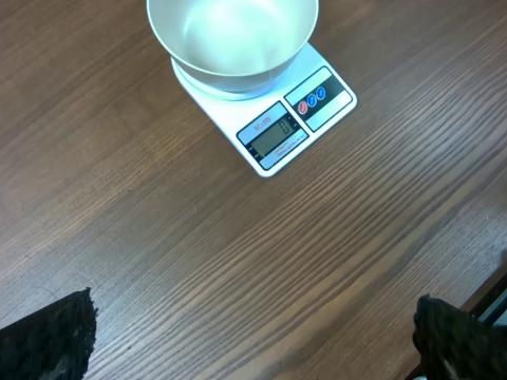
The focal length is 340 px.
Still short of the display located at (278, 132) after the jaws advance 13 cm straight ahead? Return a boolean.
True

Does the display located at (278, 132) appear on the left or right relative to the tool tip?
Looks like right.

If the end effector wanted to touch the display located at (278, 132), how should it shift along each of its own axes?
The gripper should go 1.9 cm right, 4.1 cm down and 31.2 cm forward.

